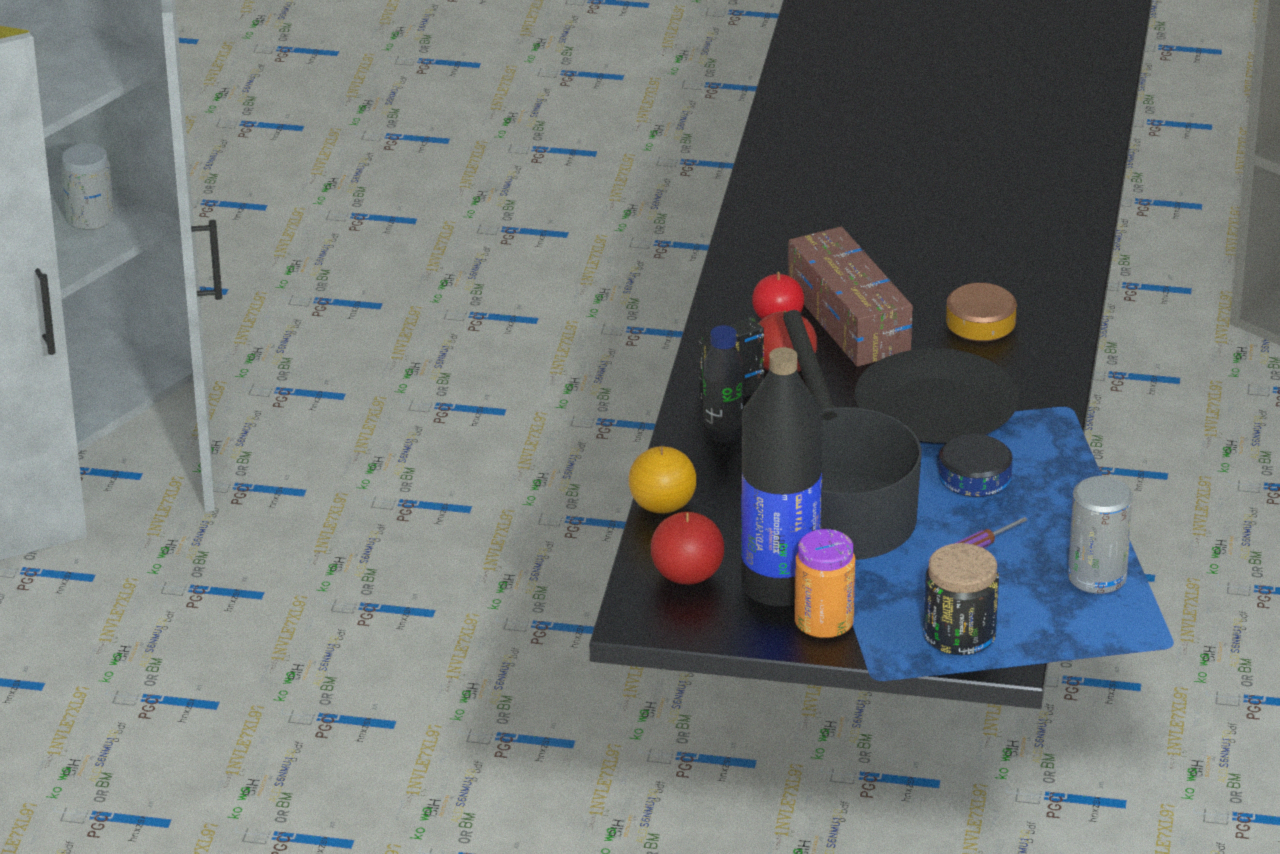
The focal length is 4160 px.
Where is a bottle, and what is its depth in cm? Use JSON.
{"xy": [779, 479], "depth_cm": 456.1}
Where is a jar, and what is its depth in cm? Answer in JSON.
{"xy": [825, 583], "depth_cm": 456.2}
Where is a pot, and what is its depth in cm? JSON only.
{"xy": [861, 464], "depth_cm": 484.7}
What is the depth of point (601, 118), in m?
6.884
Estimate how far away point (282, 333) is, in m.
6.378
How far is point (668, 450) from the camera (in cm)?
478.5
